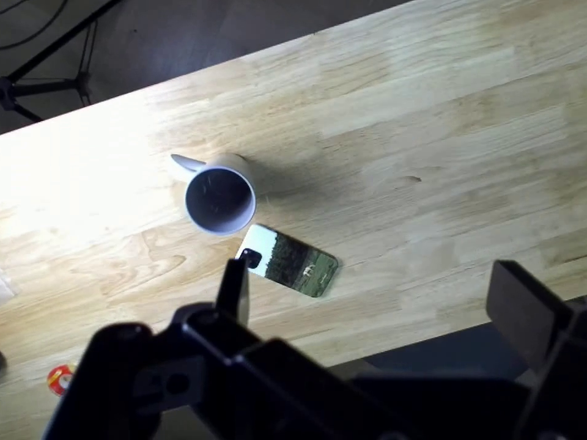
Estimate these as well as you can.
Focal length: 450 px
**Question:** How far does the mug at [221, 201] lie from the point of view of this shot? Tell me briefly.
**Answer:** The mug at [221, 201] is at a depth of 63.9 centimeters.

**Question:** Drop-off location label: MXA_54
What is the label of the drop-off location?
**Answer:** MXA_54

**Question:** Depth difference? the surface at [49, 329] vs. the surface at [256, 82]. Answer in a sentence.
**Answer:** From the viewpoint, the surface at [49, 329] is farther than the surface at [256, 82] by approximately 10.4 centimeters.

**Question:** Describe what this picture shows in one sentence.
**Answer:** A light-coloured mug and a phone with a landscape picture on its back sit on a wooden table, with black gripper parts in the foreground.

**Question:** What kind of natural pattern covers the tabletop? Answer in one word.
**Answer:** Woodgrain

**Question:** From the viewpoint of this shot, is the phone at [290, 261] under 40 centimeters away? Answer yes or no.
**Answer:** No.

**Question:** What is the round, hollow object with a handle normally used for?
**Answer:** It is normally used for drinking hot drinks such as coffee or tea.

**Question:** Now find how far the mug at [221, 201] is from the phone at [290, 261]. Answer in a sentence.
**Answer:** A string stretched from the phone at [290, 261] to the mug at [221, 201] would measure 14.2 centimeters.

